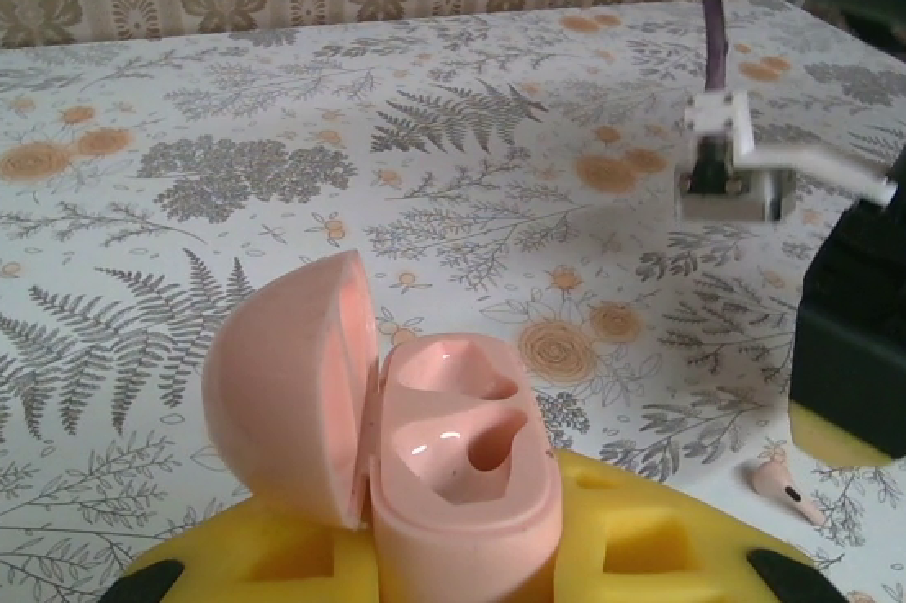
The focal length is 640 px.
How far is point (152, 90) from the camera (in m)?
0.455
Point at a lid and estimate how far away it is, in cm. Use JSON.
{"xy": [291, 360], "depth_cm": 6.5}
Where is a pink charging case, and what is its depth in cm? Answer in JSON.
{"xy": [437, 437], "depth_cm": 7.5}
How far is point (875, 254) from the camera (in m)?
0.194
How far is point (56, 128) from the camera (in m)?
0.407
